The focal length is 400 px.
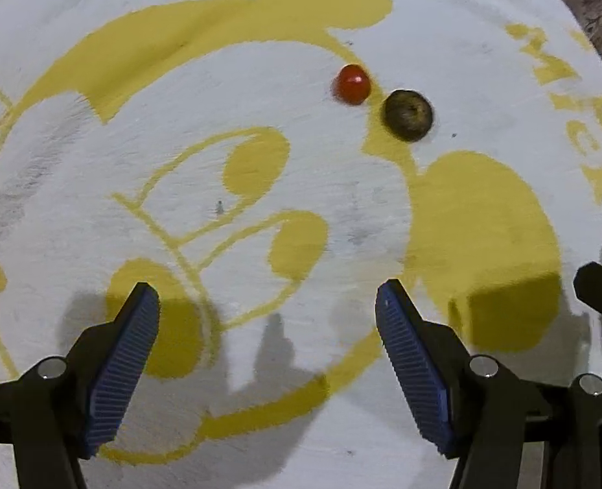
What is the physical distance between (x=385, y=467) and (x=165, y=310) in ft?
0.551

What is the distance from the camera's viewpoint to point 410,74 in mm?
304

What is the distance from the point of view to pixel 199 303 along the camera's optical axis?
230 millimetres

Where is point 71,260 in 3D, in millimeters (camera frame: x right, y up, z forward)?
(-141, -14, 219)

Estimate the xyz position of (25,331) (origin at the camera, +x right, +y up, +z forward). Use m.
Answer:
(-0.167, -0.061, 0.200)

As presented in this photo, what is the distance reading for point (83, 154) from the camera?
0.236 meters

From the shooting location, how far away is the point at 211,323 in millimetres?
228

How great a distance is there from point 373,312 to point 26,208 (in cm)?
23.7

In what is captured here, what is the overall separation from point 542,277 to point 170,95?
0.315 meters

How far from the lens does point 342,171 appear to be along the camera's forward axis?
0.271 meters

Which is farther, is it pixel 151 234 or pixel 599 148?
pixel 599 148

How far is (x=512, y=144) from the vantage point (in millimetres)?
301

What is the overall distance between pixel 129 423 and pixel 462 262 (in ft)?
0.783

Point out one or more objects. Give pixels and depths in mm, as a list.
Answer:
- dark fruit (408,115): 271 mm
- tomato (351,84): 271 mm

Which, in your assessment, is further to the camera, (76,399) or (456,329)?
(456,329)

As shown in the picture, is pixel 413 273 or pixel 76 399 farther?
pixel 413 273

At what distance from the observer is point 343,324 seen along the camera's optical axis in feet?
0.794

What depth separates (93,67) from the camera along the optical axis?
251 mm
